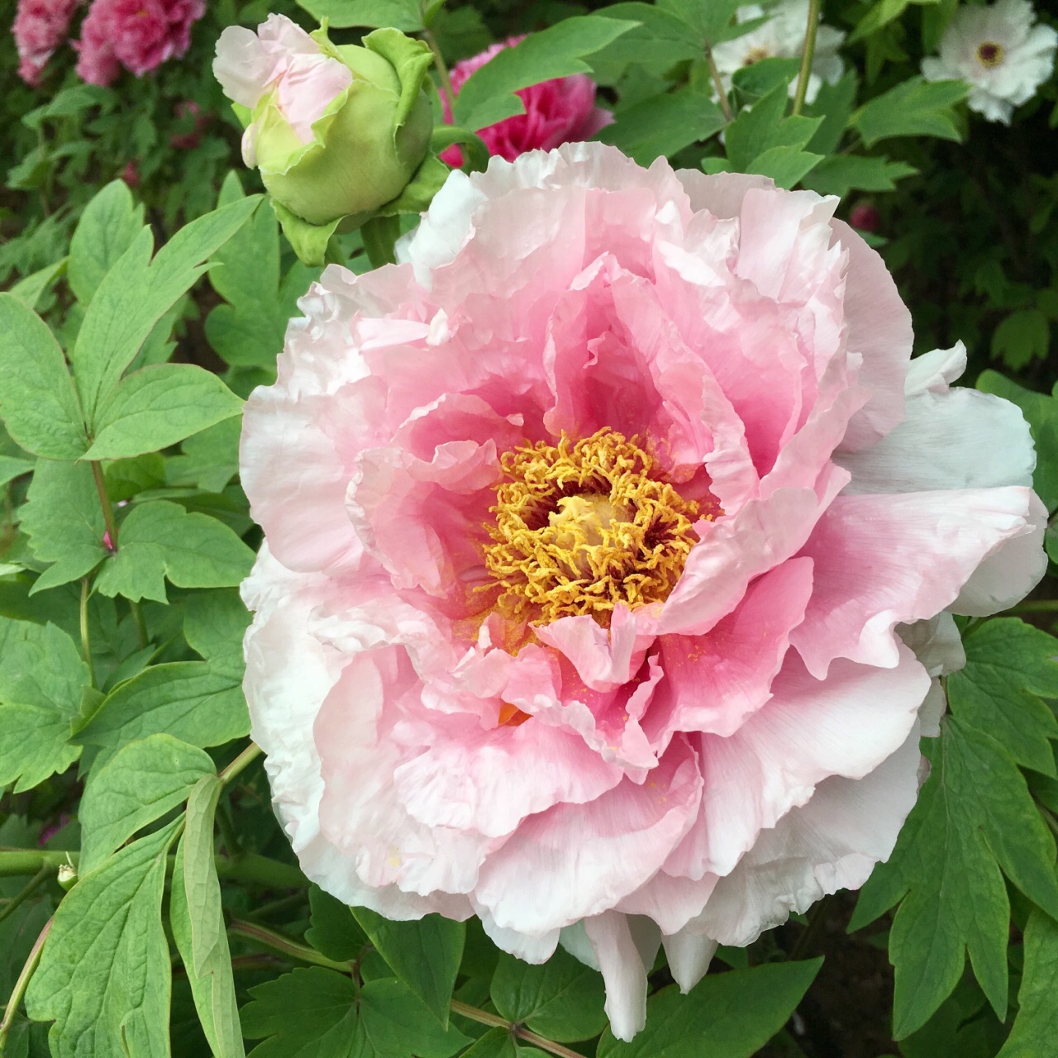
Prompt: open gripper how much for the flower center near <586, 530>? [inches] Round it.
Response: 2 inches

Prompt: Can I get the width of the unopened flower bud? [inches] Round it.
Response: 2 inches

Prompt: I need to know which of the unopened flower bud and the green leaf near <143, 297> is farther from the camera.
Response: The green leaf

